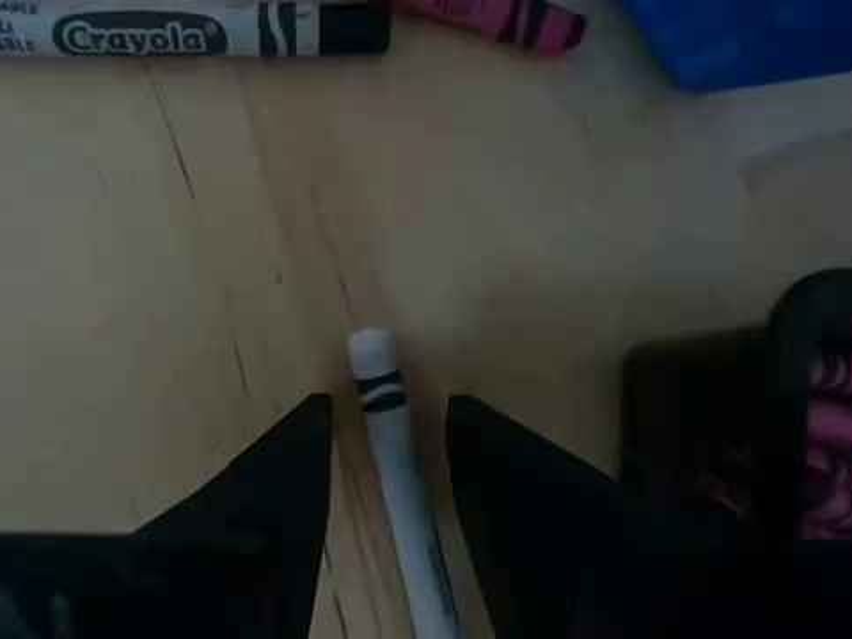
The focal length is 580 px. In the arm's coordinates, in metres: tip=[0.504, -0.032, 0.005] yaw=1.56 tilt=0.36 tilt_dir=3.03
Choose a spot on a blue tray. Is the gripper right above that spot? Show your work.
Blue tray: at (726, 43)
Where the gripper would land: (395, 424)
Error right in the image ≈ 0.052 m
Error up in the image ≈ 0.064 m
Image right, in the arm's axes = (cos(yaw), sin(yaw)) = (cos(1.56), sin(1.56)) = (0.011, 1.000)
Image up, in the arm's axes = (-sin(yaw), cos(yaw)) = (-1.000, 0.011)
Move = error right × image right + error up × image up = 0.052 × (0.011, 1.000) + 0.064 × (-1.000, 0.011) = (-0.063, 0.053) m
Target = tip + move = (0.504, -0.032) + (-0.063, 0.053) = (0.441, 0.021) m
Length of the move = √((-0.063)² + 0.053²) = 0.082 m
Lined up (within 0.02 m)? 0.082 ≥ 0.02, so no
